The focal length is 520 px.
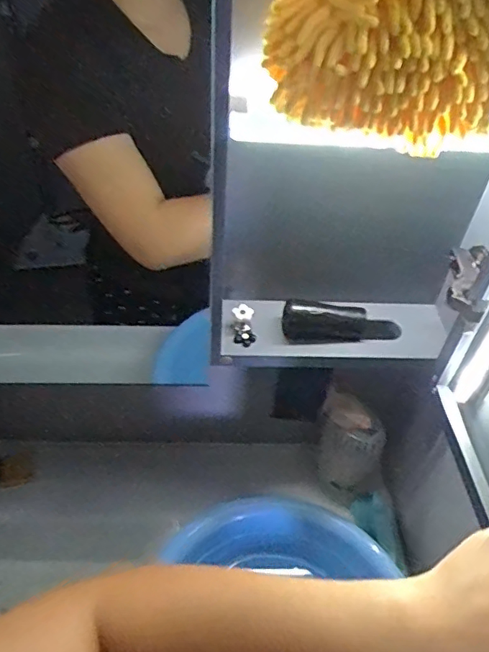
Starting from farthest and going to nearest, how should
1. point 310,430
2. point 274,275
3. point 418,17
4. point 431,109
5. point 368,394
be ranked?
1. point 310,430
2. point 368,394
3. point 274,275
4. point 431,109
5. point 418,17

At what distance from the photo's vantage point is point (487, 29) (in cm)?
31.5

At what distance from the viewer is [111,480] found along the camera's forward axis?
0.892m

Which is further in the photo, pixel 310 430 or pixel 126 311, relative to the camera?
pixel 126 311

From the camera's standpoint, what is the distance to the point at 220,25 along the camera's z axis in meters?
0.308

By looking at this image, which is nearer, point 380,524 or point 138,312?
point 380,524

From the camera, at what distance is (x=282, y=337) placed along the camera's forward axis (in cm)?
57.4

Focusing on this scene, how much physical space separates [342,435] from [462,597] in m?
0.467

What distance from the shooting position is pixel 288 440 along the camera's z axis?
2.928 ft

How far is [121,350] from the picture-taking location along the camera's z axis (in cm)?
116.3

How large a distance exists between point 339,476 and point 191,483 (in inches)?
10.56

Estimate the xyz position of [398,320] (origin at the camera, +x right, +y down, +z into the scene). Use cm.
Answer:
(17.5, -0.6, 59.1)

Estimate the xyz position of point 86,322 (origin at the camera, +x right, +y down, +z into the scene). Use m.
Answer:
(-0.365, -0.009, 1.205)

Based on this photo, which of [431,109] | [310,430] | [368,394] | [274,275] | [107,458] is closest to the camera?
[431,109]

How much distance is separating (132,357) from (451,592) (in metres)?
0.962

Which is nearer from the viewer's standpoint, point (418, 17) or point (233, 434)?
point (418, 17)

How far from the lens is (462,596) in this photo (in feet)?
0.922

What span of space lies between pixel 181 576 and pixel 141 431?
1.746 feet

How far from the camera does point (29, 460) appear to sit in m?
0.853

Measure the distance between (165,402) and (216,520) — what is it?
0.721 ft

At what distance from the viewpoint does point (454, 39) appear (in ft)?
1.041

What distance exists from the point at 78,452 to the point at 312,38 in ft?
2.422

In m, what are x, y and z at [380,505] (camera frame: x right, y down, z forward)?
(0.200, 0.264, 0.766)
